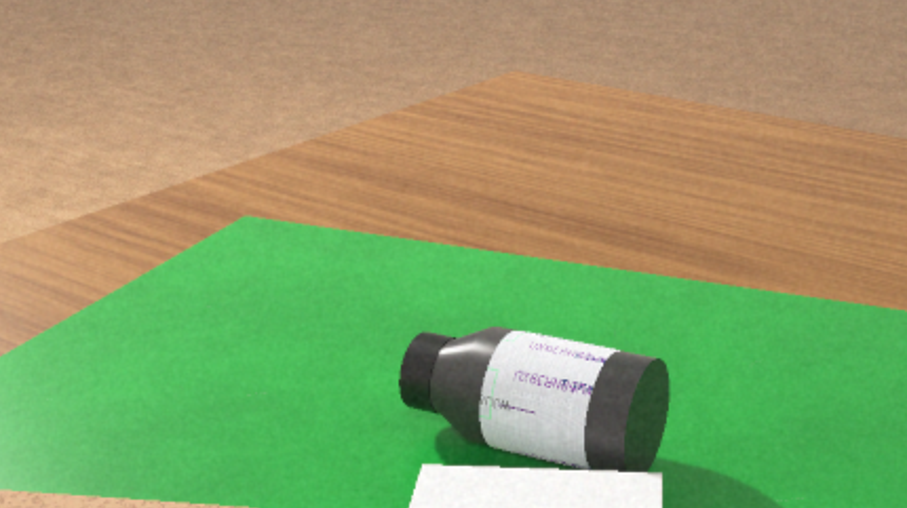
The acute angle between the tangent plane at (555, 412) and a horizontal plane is 71°.
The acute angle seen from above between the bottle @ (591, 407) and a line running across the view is 29°.
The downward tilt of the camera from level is 22°.
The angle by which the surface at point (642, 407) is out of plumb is 1°.
